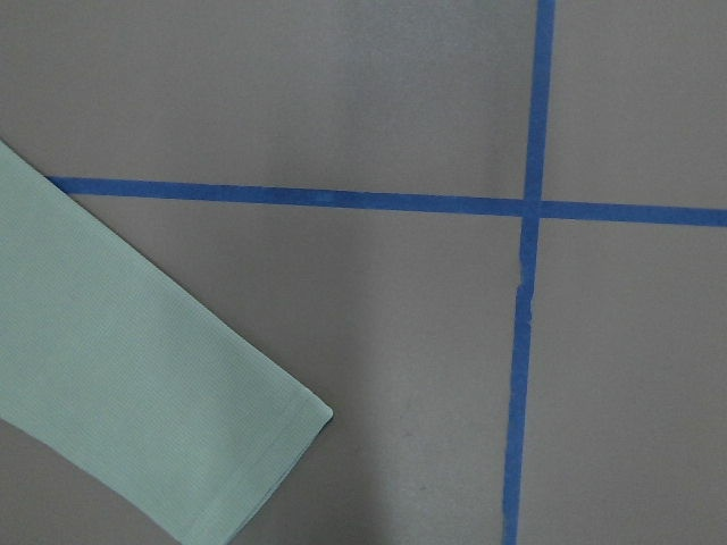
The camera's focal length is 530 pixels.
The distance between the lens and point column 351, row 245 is 31.5 centimeters.
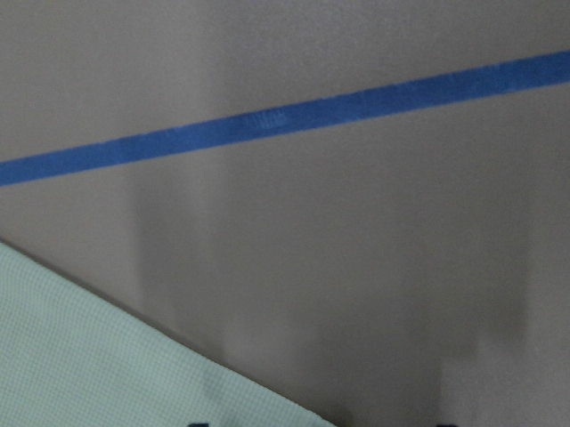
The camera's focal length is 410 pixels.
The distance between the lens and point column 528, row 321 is 15.0 centimeters.
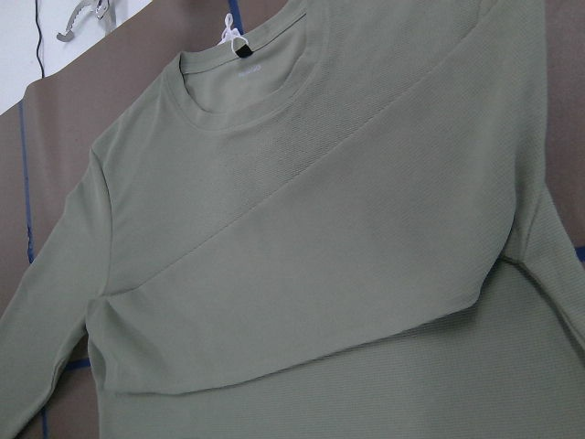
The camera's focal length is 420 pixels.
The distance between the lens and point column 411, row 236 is 33.1 centimeters.
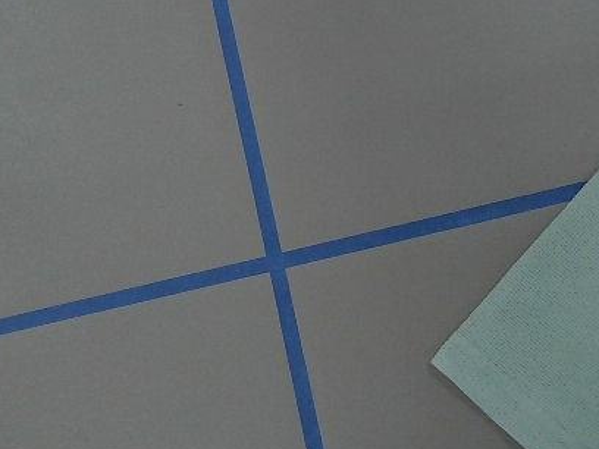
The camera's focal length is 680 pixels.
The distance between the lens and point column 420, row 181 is 41.8 centimeters.
